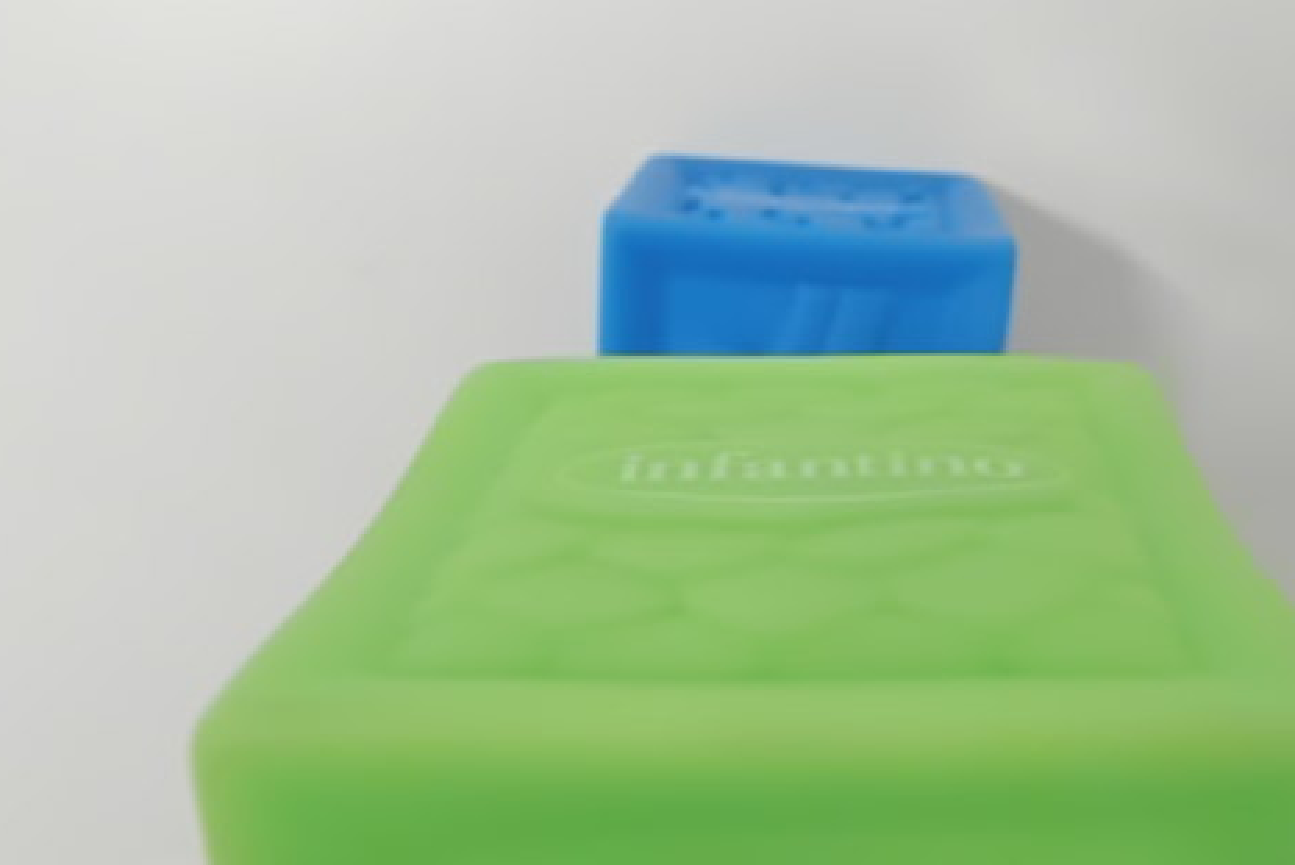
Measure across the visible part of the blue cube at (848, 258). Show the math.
Actual span ≈ 5.2 cm
Endpoints: (605, 253), (1013, 262)
Span in the image = √((1013 - 605)² + (262 - 253)²) = 408 px
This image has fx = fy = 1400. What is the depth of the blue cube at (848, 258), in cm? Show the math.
Distance = focal length × actual span / span in the image = 1400 × 5.2 / 408 = 17.8 cm
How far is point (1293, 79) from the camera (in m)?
0.222
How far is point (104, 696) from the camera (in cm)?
24.8
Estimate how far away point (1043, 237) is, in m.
0.228
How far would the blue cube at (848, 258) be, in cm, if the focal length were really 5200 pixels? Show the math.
Distance = focal length × actual span / span in the image = 5200 × 5.2 / 408 = 66.3 cm
